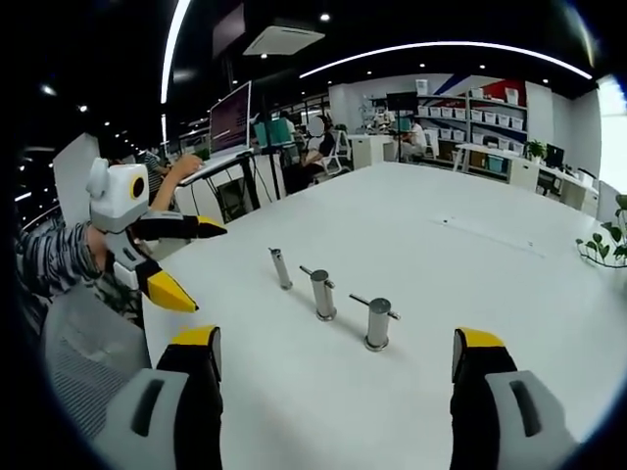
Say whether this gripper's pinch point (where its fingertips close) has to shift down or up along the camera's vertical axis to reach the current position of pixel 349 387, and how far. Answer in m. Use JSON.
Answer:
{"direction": "down", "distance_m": 0.079}

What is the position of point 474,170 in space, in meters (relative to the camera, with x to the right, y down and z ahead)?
(3.162, -1.456, 3.411)

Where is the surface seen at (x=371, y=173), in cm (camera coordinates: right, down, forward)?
(19.6, -28.0, 84.3)

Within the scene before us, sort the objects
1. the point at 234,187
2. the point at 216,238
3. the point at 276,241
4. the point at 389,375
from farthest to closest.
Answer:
the point at 234,187
the point at 216,238
the point at 276,241
the point at 389,375

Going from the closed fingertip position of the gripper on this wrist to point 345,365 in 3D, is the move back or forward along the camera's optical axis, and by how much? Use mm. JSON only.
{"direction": "forward", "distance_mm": 57}

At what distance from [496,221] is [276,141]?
5.754 ft

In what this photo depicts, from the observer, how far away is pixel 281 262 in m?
0.272

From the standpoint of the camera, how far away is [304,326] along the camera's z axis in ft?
0.764

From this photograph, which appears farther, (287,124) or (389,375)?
(287,124)

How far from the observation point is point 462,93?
10.735ft

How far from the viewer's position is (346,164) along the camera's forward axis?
11.745 feet

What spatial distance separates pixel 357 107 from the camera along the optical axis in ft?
16.675

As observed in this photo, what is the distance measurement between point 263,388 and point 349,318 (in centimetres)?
13.0

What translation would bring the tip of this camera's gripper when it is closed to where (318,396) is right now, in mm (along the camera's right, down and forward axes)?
(-11, 86, 29)

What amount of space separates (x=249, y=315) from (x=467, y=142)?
5.203 meters

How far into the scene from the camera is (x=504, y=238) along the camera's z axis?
325 millimetres

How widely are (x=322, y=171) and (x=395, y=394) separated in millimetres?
2484

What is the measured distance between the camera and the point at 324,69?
4.129m

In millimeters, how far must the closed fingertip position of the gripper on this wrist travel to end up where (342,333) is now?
105

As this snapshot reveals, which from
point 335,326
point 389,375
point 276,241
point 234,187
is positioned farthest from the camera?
point 234,187

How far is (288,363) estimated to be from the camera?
0.620ft

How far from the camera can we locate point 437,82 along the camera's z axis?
358.6 centimetres

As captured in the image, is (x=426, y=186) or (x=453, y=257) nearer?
(x=453, y=257)

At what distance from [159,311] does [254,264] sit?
8.05 inches

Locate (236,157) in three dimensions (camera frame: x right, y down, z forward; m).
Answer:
(-0.270, -0.248, 0.550)

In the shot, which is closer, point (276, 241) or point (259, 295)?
point (259, 295)

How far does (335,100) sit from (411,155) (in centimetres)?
306.7
